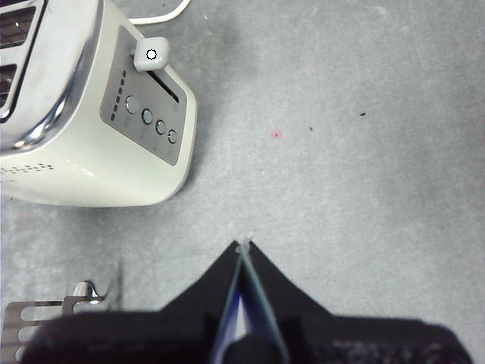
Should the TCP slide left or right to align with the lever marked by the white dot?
Left

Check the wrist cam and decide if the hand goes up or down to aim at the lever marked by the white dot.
Up

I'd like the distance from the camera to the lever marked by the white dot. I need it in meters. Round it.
0.26 meters

